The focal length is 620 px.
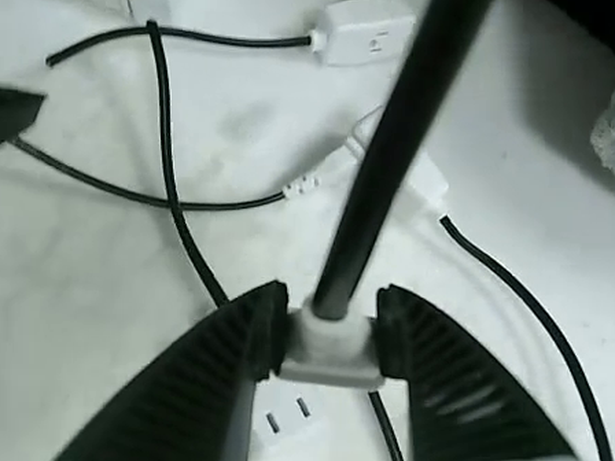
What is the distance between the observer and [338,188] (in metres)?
0.294

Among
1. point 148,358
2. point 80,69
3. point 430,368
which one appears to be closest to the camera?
point 430,368

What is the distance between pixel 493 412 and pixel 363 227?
0.037 metres

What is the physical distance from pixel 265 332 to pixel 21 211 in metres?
0.172

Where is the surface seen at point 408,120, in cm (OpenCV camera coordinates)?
(1.5, -1.7, 9.4)

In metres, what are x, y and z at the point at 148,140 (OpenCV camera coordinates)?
(-0.070, -0.040, 0.280)

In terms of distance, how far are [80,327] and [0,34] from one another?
0.144 m

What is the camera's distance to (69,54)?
287mm

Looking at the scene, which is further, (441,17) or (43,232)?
(43,232)

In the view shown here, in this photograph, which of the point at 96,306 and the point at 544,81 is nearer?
the point at 96,306

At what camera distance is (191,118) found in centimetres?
29.1

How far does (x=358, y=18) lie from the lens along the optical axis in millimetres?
316

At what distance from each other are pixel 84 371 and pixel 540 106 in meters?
0.279

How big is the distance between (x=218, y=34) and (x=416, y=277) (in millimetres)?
159

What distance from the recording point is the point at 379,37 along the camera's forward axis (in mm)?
329

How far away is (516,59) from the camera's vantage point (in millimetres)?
370

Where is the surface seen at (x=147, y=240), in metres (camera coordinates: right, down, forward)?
(-0.065, 0.004, 0.258)

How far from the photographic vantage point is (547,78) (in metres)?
0.369

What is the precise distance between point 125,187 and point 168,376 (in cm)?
17.9

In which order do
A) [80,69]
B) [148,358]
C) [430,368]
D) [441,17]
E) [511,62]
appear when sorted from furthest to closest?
[511,62]
[80,69]
[148,358]
[430,368]
[441,17]

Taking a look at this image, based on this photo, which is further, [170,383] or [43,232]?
[43,232]

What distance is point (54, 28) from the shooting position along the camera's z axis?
29.5 cm

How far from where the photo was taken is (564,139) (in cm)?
35.0
